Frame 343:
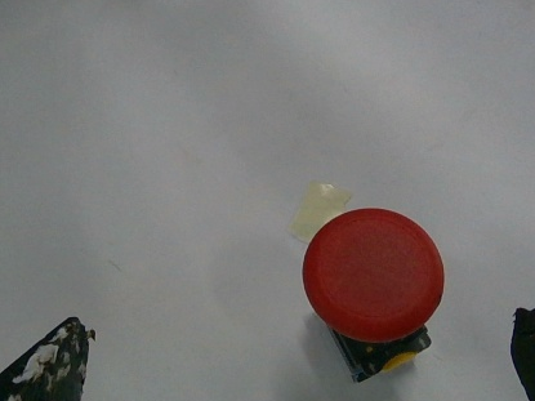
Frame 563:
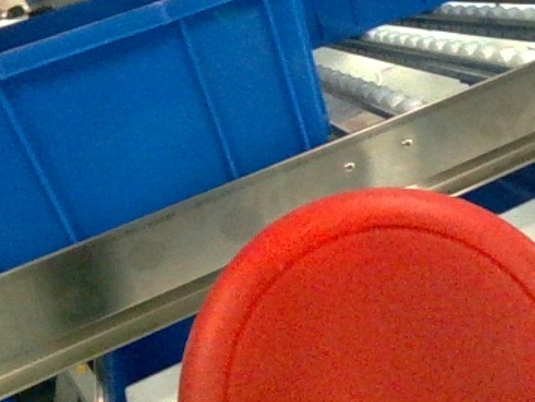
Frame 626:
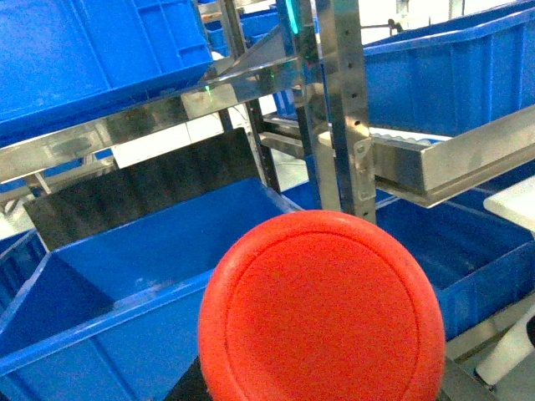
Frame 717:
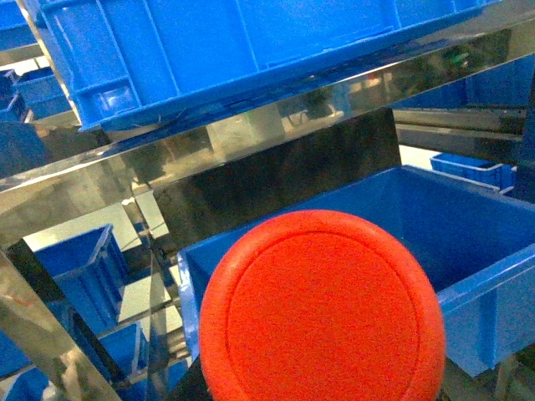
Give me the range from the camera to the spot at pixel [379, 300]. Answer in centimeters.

The spot at pixel [379, 300] has a depth from the camera of 6.2 cm.

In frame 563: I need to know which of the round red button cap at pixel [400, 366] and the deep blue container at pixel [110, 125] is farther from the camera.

Comparing how far the round red button cap at pixel [400, 366] and the deep blue container at pixel [110, 125] are from the camera, the farther is the deep blue container.

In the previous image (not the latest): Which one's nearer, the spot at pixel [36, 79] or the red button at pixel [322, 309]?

Checking the spot at pixel [36, 79] against the red button at pixel [322, 309], the one with less depth is the red button at pixel [322, 309].

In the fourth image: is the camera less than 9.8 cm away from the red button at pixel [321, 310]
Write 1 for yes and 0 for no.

1

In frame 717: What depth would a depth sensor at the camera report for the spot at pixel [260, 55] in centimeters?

In camera coordinates, the spot at pixel [260, 55] has a depth of 26.9 cm.

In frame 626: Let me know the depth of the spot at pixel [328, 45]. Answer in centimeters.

The distance between the lens and the spot at pixel [328, 45] is 53.1 cm.

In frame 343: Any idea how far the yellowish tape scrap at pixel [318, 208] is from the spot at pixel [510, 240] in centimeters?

The segment joining the yellowish tape scrap at pixel [318, 208] and the spot at pixel [510, 240] has a length of 8.0 cm.

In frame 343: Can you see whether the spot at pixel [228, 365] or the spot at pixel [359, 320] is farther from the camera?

Of the spot at pixel [228, 365] and the spot at pixel [359, 320], the more distant from the viewpoint is the spot at pixel [228, 365].

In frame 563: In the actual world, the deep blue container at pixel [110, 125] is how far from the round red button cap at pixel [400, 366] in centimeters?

The direct distance between the deep blue container at pixel [110, 125] and the round red button cap at pixel [400, 366] works out to 43.0 cm.

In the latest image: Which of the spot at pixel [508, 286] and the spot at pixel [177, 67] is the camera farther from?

Out of the spot at pixel [508, 286] and the spot at pixel [177, 67], the one further from the camera is the spot at pixel [508, 286].

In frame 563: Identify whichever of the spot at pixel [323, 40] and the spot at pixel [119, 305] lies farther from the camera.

Of the spot at pixel [323, 40] and the spot at pixel [119, 305], the one farther from the camera is the spot at pixel [323, 40].

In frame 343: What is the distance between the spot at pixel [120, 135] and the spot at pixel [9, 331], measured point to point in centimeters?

A string stretched from the spot at pixel [120, 135] to the spot at pixel [9, 331] would measure 10.9 cm.

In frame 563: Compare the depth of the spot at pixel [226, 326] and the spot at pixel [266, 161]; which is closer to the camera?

Looking at the spot at pixel [226, 326] and the spot at pixel [266, 161], what sits nearer the lens is the spot at pixel [226, 326].

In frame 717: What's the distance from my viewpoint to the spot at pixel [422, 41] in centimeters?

Seen from the camera, the spot at pixel [422, 41] lies at a depth of 36.6 cm.

